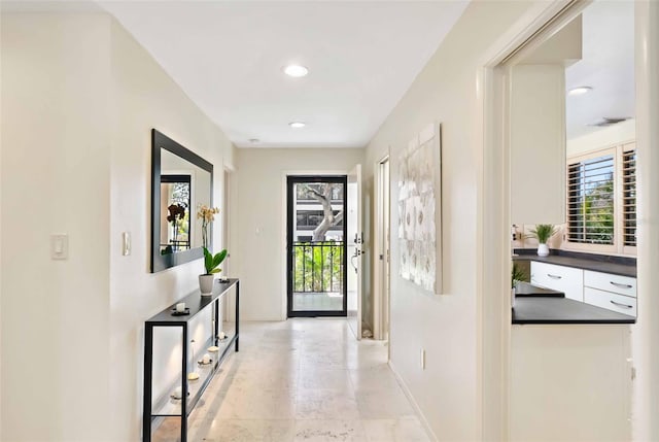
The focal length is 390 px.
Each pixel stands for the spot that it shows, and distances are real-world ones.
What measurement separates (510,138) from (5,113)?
2.34 m

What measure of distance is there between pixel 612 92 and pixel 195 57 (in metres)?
2.64

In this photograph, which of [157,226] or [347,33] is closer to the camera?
[347,33]

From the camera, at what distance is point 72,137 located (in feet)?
6.21

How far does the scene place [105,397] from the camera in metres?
1.88

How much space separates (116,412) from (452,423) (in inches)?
66.6

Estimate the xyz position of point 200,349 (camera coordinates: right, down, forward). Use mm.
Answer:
(-1120, 1116, 3369)

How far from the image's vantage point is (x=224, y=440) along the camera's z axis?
230 centimetres

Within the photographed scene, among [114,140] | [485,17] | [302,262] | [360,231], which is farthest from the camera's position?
[302,262]

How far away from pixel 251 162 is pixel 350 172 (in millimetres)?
1351

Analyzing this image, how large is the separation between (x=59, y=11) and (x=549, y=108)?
2.34m

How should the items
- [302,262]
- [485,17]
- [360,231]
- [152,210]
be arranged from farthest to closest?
[302,262]
[360,231]
[152,210]
[485,17]

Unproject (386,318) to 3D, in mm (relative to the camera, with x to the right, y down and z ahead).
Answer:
(646, 1105, 4391)

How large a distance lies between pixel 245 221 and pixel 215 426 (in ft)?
9.91

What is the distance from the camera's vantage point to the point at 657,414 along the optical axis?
80cm

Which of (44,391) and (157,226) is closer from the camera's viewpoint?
(44,391)

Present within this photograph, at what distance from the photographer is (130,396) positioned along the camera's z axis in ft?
6.86

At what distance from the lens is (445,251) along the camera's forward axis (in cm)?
211

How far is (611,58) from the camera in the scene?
2107 mm

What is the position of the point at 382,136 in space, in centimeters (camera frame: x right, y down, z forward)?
(54, -86, 394)

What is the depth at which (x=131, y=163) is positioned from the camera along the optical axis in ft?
7.04

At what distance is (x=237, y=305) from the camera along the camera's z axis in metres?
3.92

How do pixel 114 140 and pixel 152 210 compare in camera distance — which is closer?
pixel 114 140
